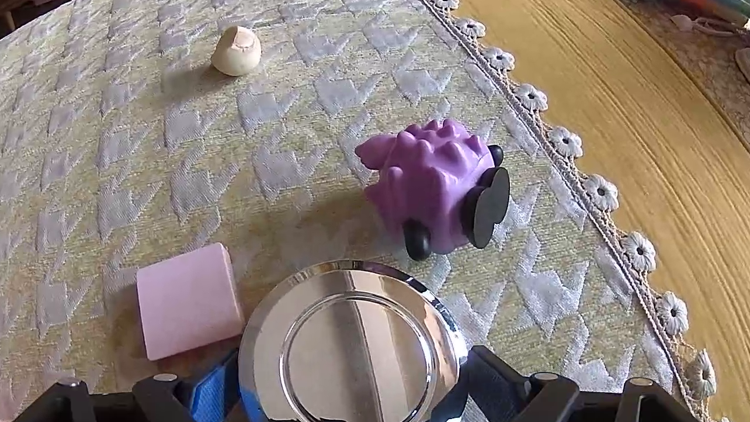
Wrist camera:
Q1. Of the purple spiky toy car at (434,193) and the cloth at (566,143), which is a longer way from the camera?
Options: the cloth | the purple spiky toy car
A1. the cloth

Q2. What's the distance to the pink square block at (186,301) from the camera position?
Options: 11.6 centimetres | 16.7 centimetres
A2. 16.7 centimetres

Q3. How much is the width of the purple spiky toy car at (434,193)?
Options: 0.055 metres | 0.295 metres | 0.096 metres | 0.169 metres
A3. 0.055 metres

